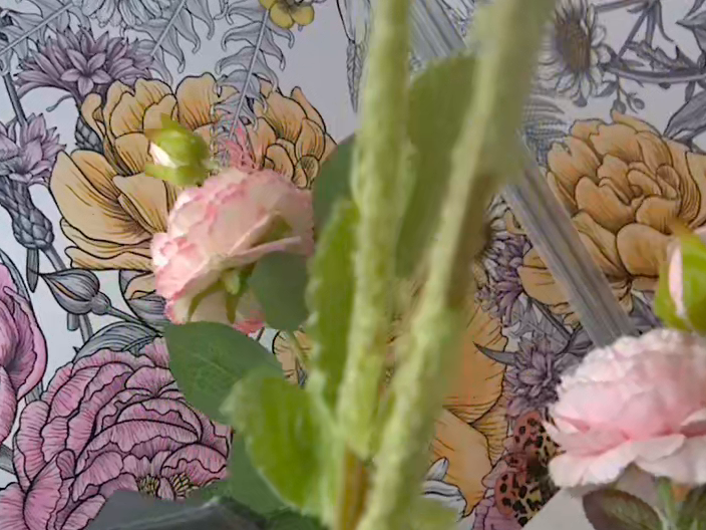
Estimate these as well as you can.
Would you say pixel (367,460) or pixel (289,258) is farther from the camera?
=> pixel (289,258)
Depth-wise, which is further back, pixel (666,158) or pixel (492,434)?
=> pixel (492,434)
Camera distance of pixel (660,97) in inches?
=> 27.6 inches
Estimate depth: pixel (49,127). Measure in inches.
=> 29.2 inches
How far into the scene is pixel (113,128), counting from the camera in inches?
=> 30.1 inches
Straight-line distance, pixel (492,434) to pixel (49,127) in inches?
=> 25.4 inches
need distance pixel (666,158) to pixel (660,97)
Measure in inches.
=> 2.6 inches
